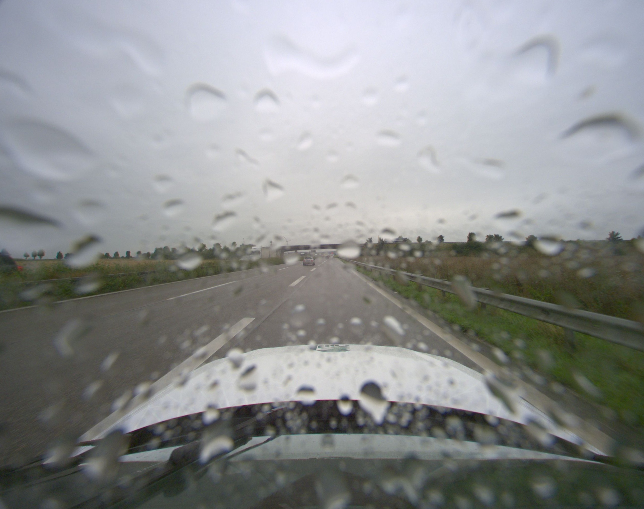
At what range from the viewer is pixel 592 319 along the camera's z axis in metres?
5.41

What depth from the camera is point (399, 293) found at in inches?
376

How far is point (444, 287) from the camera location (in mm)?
6921

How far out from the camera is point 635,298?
529 centimetres

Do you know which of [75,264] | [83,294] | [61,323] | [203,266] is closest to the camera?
[61,323]

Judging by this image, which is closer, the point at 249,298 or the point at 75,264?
the point at 249,298

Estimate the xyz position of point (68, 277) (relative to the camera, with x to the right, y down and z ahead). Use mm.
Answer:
(-10020, 956, 9359)

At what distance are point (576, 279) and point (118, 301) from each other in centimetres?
1421

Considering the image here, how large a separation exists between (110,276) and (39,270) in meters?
2.20

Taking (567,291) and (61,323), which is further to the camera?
(567,291)

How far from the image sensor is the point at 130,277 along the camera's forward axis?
1207cm

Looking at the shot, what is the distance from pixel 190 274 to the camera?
17128 millimetres

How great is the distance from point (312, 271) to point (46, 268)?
1809cm

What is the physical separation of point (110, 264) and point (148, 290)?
117 inches

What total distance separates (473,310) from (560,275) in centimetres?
342

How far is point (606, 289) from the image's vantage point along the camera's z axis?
6.20 metres

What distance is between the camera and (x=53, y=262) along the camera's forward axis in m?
10.1

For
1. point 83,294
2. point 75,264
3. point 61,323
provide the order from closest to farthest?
point 61,323
point 83,294
point 75,264

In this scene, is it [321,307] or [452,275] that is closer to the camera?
[321,307]

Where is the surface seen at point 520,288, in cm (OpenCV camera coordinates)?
(693, 124, 860)

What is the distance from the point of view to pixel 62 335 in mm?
4916

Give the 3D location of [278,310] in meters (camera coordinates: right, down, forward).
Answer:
(-1.33, 1.57, 6.68)

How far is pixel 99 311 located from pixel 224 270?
1603 cm
